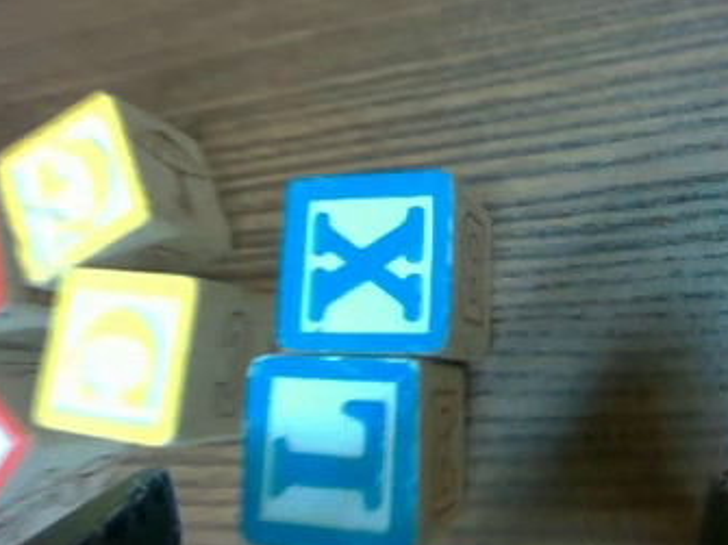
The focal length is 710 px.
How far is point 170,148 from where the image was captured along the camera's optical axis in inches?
6.09

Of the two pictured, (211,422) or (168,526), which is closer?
(168,526)

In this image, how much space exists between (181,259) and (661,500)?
106mm

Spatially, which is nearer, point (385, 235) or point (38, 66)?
point (385, 235)

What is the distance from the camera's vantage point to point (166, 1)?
182 mm

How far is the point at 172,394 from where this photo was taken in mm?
126

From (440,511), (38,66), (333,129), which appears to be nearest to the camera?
(440,511)

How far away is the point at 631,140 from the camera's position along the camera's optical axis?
13.3 cm

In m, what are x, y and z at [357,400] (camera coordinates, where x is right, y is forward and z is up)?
(-0.001, 0.112, -0.020)

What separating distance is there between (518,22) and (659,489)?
9.7cm

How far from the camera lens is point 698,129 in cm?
12.8

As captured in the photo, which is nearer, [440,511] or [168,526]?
[168,526]

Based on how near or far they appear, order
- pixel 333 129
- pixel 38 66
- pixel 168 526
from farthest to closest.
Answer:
1. pixel 38 66
2. pixel 333 129
3. pixel 168 526

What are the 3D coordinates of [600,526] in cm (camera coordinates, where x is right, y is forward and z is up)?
(4.3, 12.4, -4.6)

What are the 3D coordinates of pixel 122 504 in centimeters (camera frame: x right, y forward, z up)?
(-2.7, 8.4, -2.6)

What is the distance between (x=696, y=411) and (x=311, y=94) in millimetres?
105

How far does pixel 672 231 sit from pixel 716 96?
0.028 metres

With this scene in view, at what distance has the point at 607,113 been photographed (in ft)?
0.444

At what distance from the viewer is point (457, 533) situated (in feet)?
0.438

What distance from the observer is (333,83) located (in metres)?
0.160

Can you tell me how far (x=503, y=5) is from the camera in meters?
0.147

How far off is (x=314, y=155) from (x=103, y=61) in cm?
6.8

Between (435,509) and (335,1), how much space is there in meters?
0.114
